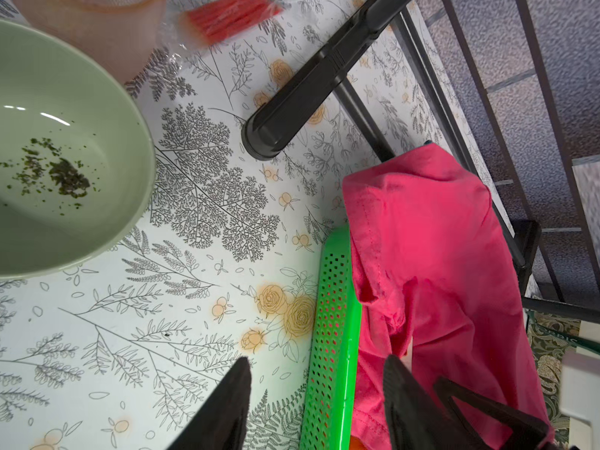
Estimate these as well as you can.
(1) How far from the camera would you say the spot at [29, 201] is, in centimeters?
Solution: approximately 16.9cm
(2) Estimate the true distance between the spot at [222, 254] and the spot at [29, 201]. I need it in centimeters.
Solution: approximately 12.7cm
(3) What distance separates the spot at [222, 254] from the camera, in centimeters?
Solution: approximately 23.7cm
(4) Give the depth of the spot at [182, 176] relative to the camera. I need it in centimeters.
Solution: approximately 22.1cm
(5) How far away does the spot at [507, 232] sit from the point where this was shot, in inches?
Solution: approximately 18.7in
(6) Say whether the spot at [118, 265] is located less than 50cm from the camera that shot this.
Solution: yes
